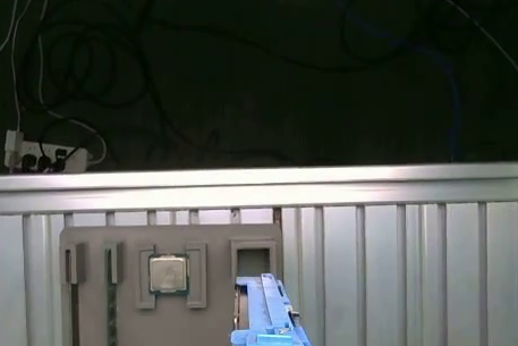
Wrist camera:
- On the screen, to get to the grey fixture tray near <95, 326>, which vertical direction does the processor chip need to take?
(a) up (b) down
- b
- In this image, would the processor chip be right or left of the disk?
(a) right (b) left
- b
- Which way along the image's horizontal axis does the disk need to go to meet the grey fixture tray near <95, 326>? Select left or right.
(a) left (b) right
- a
